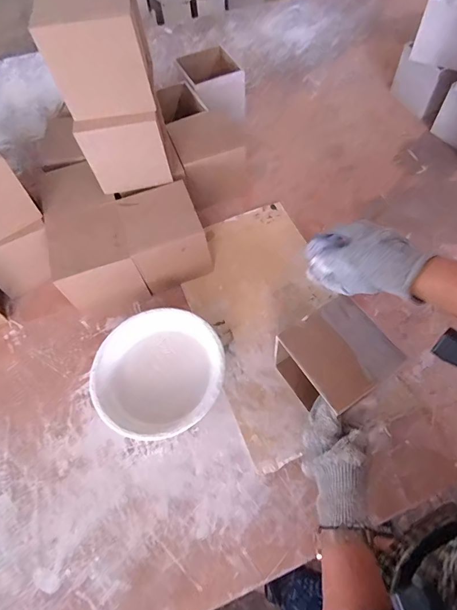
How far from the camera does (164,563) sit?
0.431 m

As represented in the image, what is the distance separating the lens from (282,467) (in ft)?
1.526

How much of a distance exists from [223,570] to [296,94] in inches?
36.17

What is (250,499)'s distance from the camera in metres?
0.452

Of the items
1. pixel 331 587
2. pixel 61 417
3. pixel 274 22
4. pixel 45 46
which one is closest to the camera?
pixel 331 587

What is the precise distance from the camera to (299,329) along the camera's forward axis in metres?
0.431

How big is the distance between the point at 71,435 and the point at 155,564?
193mm

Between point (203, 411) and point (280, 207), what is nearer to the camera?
point (203, 411)

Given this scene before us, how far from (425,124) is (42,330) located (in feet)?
2.823

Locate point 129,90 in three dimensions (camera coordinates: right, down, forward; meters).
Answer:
(-0.124, -0.270, 0.448)

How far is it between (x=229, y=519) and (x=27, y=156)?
2.580 feet

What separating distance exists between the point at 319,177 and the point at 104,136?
427 millimetres

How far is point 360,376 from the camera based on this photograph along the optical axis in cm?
39.7

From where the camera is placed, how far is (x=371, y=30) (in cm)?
94.6

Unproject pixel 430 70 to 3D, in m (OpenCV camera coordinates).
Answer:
(0.411, -0.476, 0.688)

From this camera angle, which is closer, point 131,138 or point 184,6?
point 131,138

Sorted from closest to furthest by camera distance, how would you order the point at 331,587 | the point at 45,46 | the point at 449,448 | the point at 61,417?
the point at 331,587 < the point at 45,46 < the point at 449,448 < the point at 61,417

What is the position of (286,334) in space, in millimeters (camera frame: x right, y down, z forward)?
(70, 35, 431)

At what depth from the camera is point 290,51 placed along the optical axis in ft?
2.962

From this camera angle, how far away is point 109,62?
1.375 feet

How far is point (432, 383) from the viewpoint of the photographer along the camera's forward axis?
49.6cm

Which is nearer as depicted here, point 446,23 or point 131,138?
point 131,138

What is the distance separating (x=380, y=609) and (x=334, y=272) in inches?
12.09
